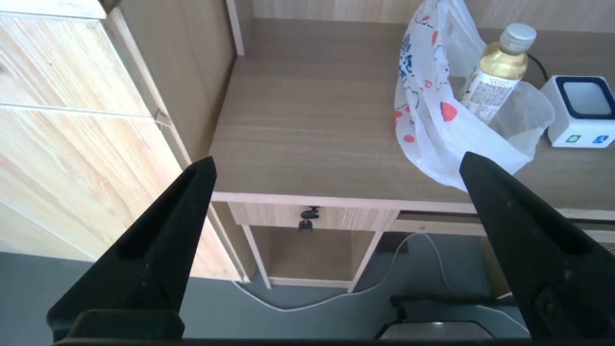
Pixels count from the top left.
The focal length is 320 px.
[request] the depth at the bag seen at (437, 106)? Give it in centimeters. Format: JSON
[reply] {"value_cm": 44.6}
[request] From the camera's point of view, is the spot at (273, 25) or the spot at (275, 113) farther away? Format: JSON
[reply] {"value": "spot at (273, 25)"}
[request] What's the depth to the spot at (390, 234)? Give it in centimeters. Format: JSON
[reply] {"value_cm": 117.4}
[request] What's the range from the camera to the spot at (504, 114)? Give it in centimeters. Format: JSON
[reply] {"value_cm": 53.7}
